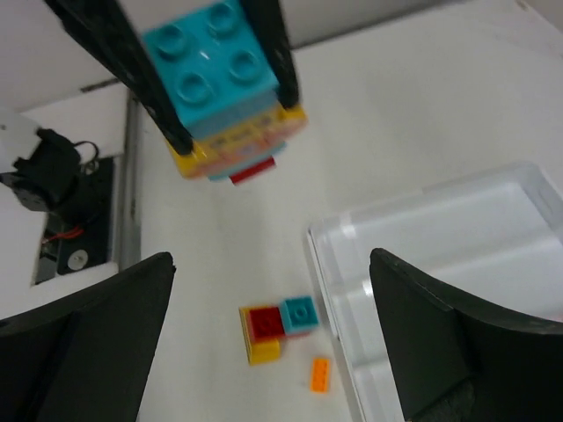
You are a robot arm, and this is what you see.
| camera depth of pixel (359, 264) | 40 cm |
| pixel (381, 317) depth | 13 cm |
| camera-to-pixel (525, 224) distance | 39 cm |
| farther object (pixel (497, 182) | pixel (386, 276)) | pixel (497, 182) |
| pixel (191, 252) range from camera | 46 cm |
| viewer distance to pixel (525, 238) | 38 cm |
